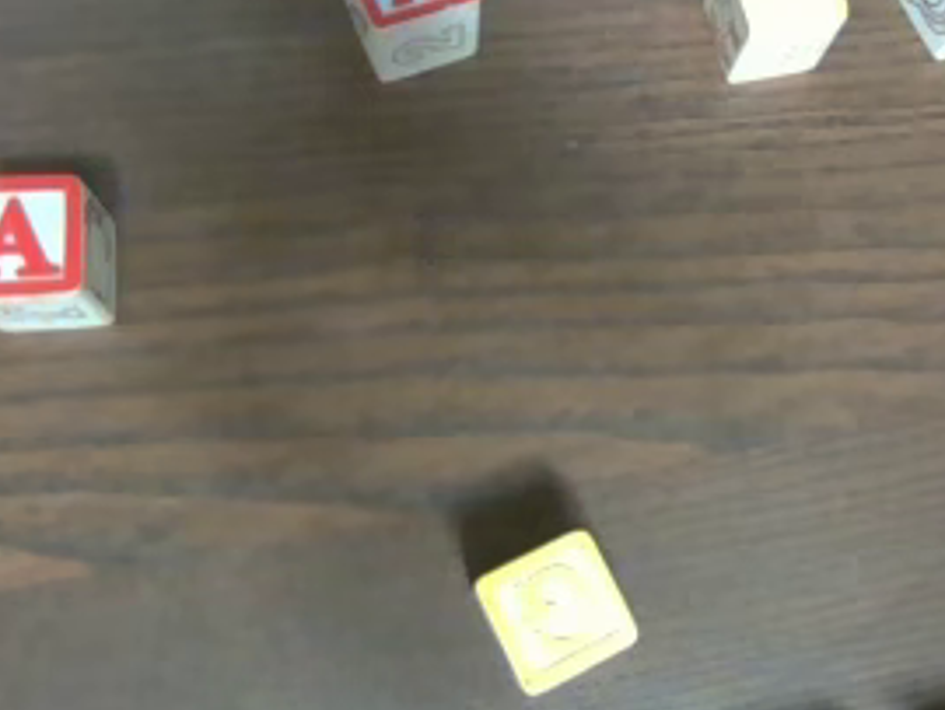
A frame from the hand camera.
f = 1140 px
Planning a pinch grasp on the yellow-faced cube at (x=558, y=617): how wide is it?
A) 3.0cm
B) 1.8cm
A)

